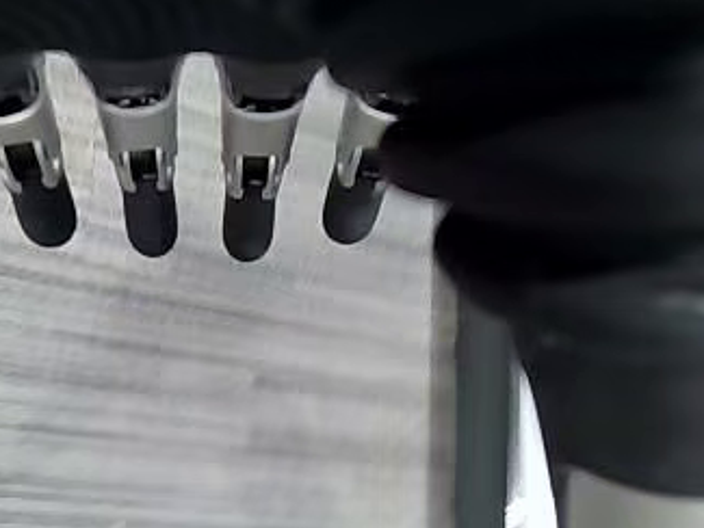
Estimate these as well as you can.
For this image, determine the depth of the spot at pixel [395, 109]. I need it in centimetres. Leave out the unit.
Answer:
6.9
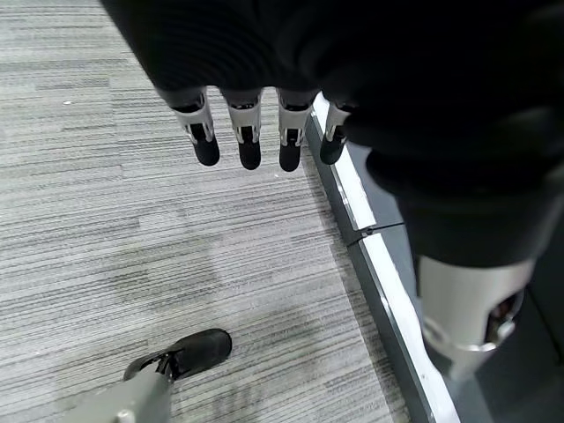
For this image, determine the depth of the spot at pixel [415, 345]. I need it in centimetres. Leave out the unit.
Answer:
48.6
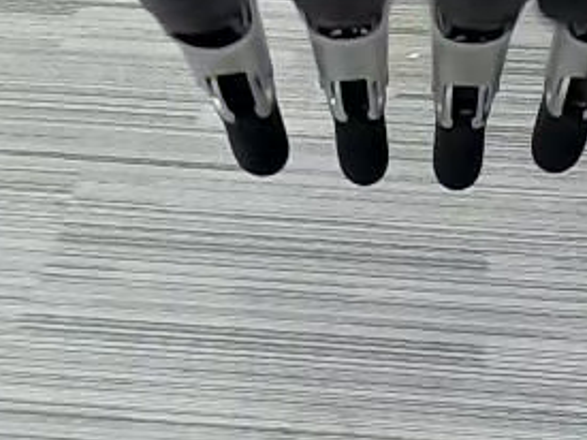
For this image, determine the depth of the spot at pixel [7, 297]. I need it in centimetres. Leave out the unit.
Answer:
76.8
